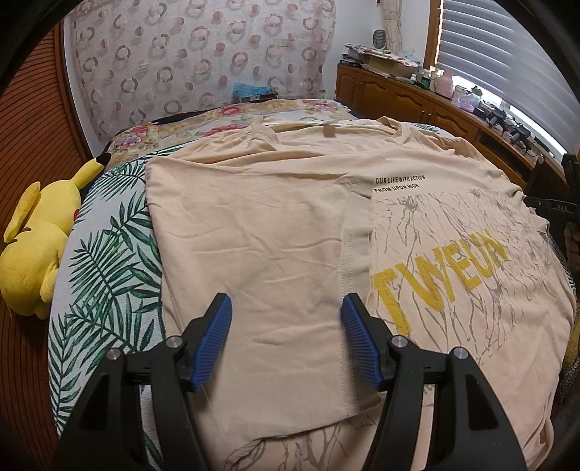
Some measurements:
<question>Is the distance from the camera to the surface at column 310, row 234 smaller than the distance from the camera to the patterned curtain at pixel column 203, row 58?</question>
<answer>yes</answer>
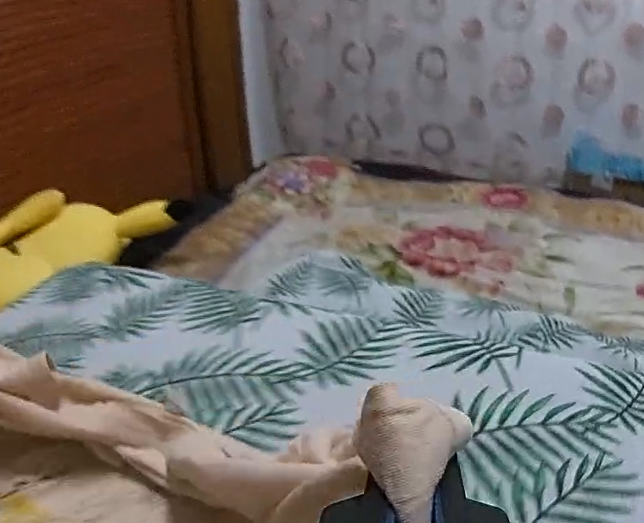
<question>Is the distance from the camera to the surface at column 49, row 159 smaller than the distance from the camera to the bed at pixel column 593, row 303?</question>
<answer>no</answer>
